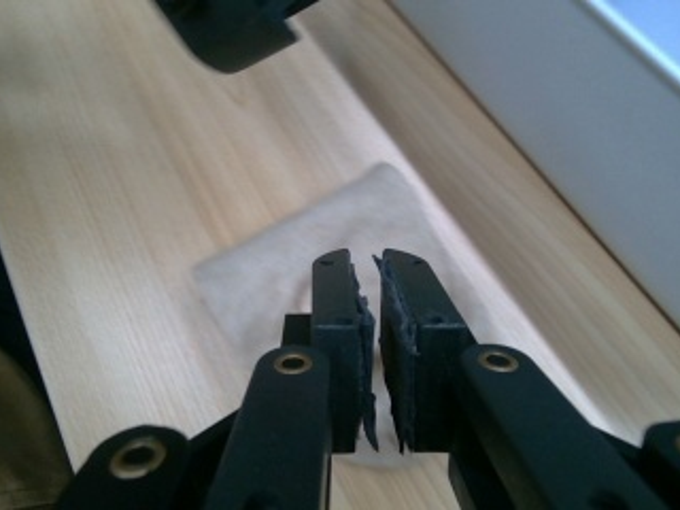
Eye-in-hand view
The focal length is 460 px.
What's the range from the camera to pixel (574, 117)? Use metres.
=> 0.165 m
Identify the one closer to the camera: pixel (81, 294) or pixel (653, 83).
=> pixel (653, 83)
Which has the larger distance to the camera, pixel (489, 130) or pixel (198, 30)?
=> pixel (489, 130)
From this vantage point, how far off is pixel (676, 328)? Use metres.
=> 0.180 m
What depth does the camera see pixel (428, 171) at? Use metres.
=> 0.206 m
